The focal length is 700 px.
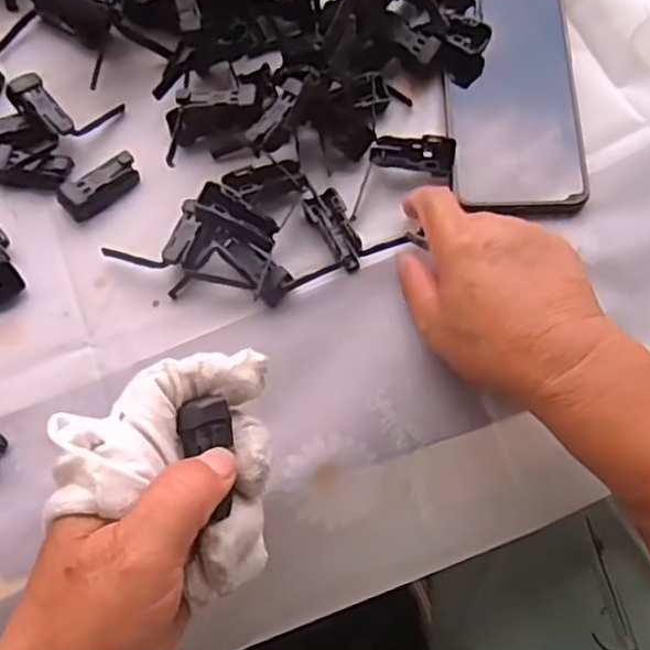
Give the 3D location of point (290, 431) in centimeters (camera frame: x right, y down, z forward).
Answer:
(-1.8, 5.6, 36.1)

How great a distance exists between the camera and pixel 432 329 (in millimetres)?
346

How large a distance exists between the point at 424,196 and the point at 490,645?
0.884 ft

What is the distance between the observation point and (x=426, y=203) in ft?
1.18

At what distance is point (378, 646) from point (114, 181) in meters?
0.37

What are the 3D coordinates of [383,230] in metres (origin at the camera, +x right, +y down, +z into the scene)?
(0.033, -0.052, 0.397)

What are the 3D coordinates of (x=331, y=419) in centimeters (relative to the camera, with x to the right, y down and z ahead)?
(0.3, 5.0, 36.3)

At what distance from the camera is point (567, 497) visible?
35.7 cm

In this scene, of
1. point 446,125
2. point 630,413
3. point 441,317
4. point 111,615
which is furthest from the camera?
point 446,125

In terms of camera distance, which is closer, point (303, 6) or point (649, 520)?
point (649, 520)

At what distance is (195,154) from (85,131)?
69 millimetres

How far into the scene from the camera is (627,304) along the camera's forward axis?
0.39 metres

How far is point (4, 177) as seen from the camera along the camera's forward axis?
41.9 centimetres

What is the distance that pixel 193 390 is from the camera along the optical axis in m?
0.27

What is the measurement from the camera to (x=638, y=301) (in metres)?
0.39

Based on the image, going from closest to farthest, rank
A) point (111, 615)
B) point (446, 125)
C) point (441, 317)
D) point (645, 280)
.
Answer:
1. point (111, 615)
2. point (441, 317)
3. point (645, 280)
4. point (446, 125)

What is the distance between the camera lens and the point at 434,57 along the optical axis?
17.31 inches

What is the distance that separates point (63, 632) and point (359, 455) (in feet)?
0.57

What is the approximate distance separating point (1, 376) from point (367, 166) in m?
0.24

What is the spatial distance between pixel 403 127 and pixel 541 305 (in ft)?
0.55

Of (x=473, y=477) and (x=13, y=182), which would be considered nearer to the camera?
(x=473, y=477)

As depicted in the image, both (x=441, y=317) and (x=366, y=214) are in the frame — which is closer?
(x=441, y=317)

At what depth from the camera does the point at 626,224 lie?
15.62 inches
